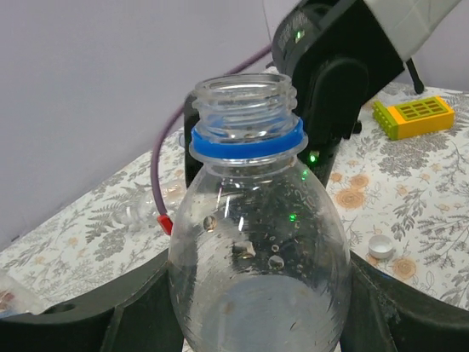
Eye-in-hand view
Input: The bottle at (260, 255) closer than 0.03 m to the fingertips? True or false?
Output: false
